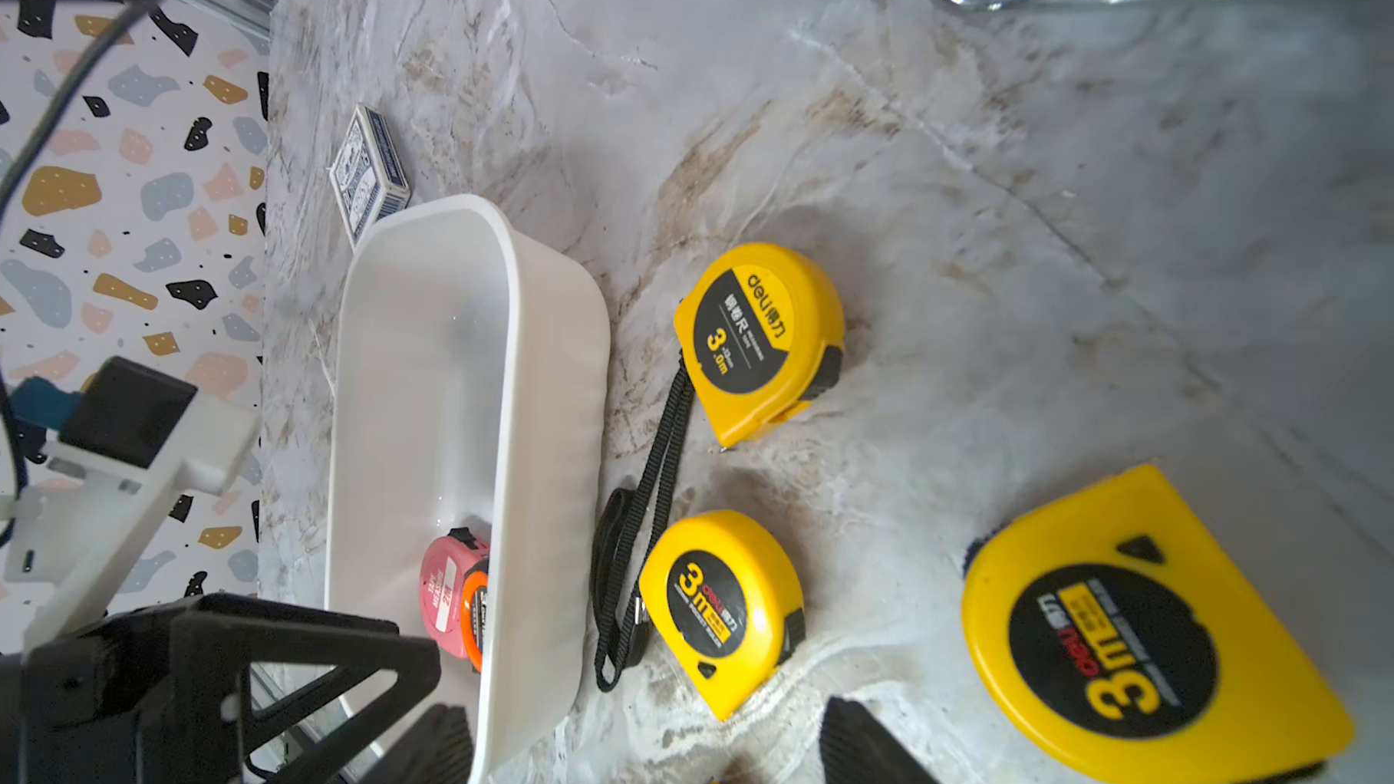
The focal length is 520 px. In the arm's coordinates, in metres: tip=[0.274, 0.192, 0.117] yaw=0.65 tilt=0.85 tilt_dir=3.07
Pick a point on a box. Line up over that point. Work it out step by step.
Box: at (368, 179)
Where the gripper would land: (852, 610)
Error right in the image ~ -0.332 m
Error up in the image ~ 0.237 m
Image right, in the arm's axes = (cos(yaw), sin(yaw)) = (cos(0.65), sin(0.65)) = (0.796, 0.605)
Image up, in the arm's axes = (-sin(yaw), cos(yaw)) = (-0.605, 0.796)
Move = error right * image right + error up * image up = -0.332 * (0.796, 0.605) + 0.237 * (-0.605, 0.796) = (-0.408, -0.012) m
New position = tip + move = (0.274, 0.192) + (-0.408, -0.012) = (-0.134, 0.180) m
Length of the move = sqrt((-0.408)**2 + (-0.012)**2) = 0.408 m
Lined up already (within 0.02 m)? 0.408 >= 0.02, so no
